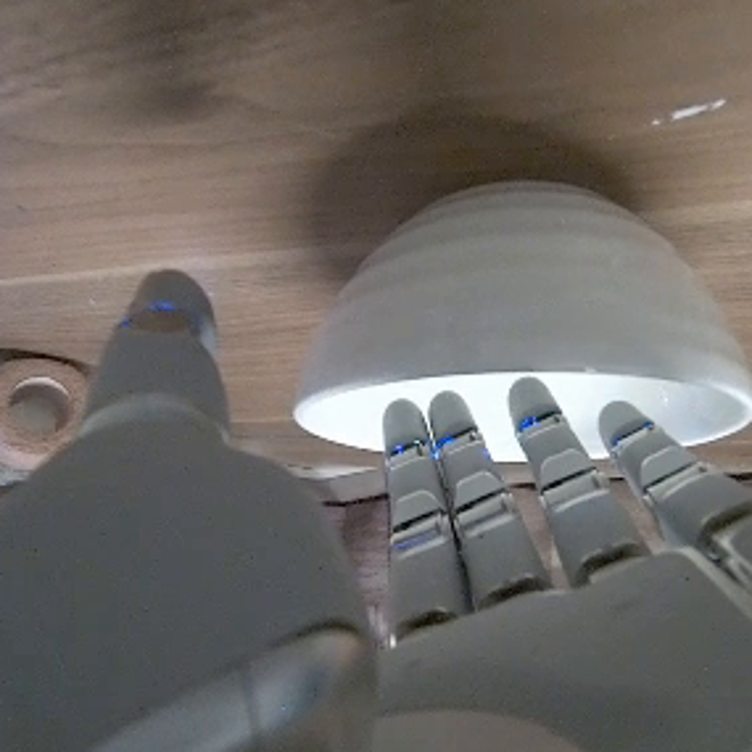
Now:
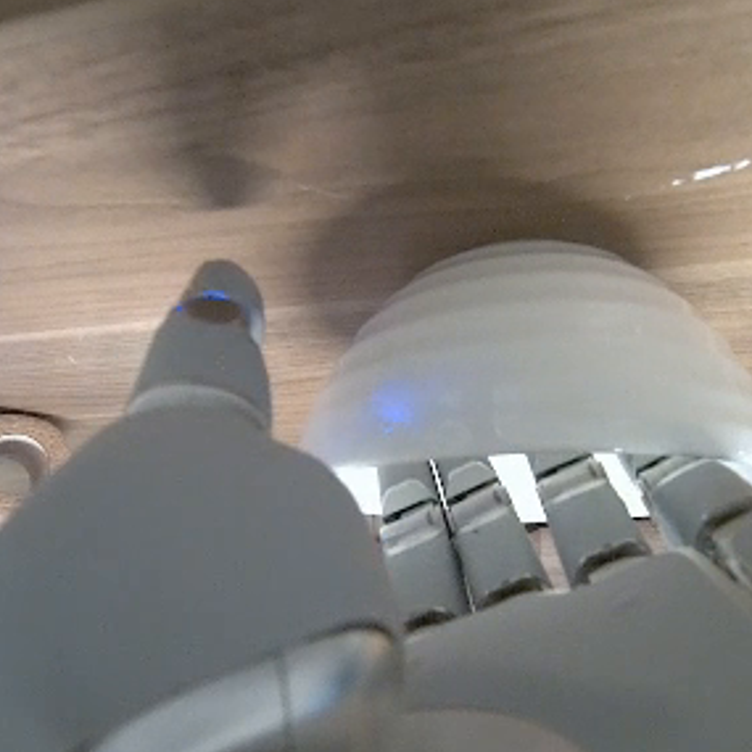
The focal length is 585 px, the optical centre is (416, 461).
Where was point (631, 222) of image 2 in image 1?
[617, 163]
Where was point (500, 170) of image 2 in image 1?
[486, 110]
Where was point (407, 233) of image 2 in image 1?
[403, 174]
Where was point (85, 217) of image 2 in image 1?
[103, 157]
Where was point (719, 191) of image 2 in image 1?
[697, 131]
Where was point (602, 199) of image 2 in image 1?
[586, 139]
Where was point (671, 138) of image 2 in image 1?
[647, 78]
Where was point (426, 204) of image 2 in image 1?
[419, 144]
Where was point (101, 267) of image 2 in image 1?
[118, 208]
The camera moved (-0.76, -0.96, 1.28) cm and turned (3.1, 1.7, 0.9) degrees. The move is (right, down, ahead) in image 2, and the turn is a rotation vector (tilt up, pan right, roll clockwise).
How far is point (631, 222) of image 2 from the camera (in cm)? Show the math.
Match in image 1: (617, 163)
Lens distortion: small, but non-square pixels can throw off triangulation
Depth ≈ 15.6 cm
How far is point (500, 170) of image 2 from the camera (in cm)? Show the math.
Match in image 1: (486, 110)
Lens distortion: small, but non-square pixels can throw off triangulation
Depth ≈ 13.7 cm
